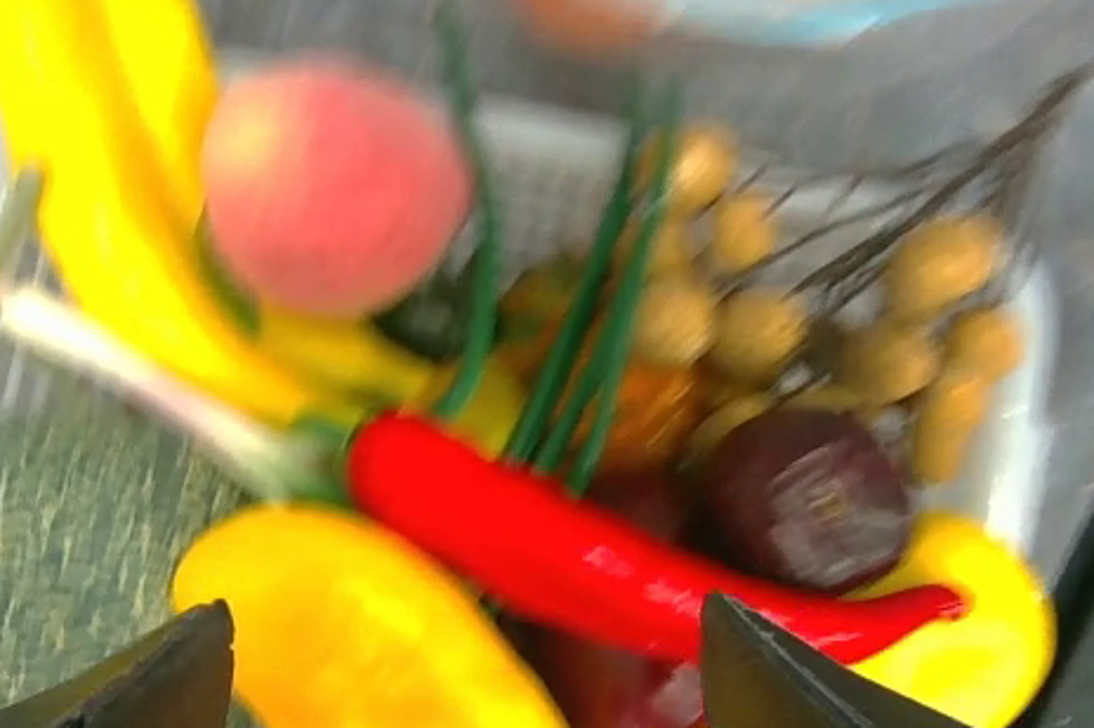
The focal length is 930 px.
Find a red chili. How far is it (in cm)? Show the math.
Position in the image: (571, 568)
Opposite edges: (347, 478), (881, 649)
Apparent size = sqrt((881 - 347)^2 + (649 - 478)^2) = 561 px
Actual size ≈ 13.6 cm
Depth = focal length * actual size / apparent size = 930 * 13.6 / 561 = 22.5 cm
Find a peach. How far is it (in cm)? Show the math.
Position in the image: (335, 175)
Opposite edges: (206, 186), (470, 186)
Apparent size = 470 - 206 = 264 px
Actual size ≈ 7.3 cm
Depth = focal length * actual size / apparent size = 930 * 7.3 / 264 = 25.7 cm
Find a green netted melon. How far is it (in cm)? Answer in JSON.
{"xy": [27, 552], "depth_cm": 22.3}
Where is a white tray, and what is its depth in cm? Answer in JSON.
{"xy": [557, 156], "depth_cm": 29.7}
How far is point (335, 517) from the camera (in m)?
0.226
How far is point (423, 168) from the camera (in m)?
0.252
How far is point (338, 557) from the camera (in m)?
0.217
